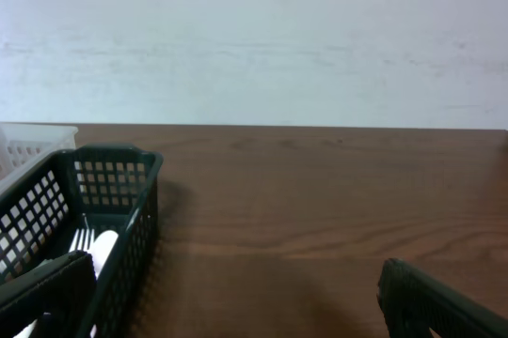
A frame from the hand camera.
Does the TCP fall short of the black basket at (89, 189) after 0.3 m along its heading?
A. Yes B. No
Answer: B. No
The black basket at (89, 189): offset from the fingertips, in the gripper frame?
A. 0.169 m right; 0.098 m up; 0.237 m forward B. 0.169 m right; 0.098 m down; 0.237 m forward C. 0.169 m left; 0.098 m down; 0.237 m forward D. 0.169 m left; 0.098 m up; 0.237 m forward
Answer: C. 0.169 m left; 0.098 m down; 0.237 m forward
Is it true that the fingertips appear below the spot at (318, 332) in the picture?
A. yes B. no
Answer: B. no
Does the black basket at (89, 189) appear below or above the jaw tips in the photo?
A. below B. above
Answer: B. above
